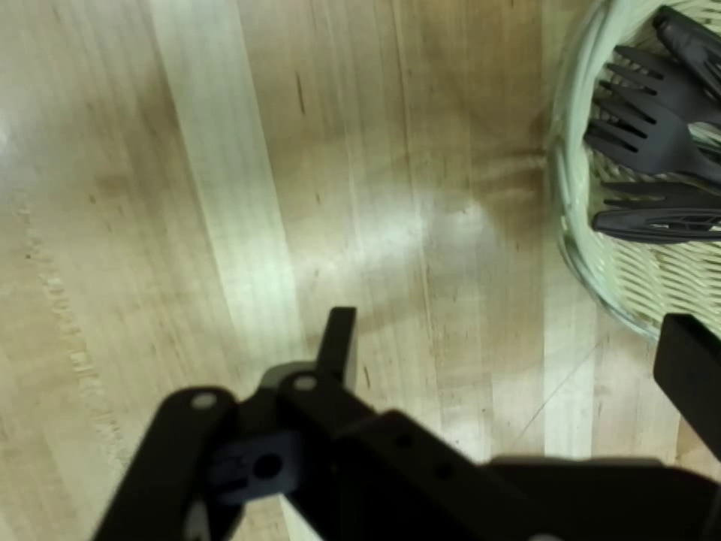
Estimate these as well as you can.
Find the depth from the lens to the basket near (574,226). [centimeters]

16.6 centimeters

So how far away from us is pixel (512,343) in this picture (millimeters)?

245 millimeters

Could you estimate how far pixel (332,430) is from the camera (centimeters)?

9.6 centimeters

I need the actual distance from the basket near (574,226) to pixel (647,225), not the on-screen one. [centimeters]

5.6 centimeters

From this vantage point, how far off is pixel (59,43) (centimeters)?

17.9 centimeters

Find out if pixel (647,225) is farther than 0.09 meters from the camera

yes

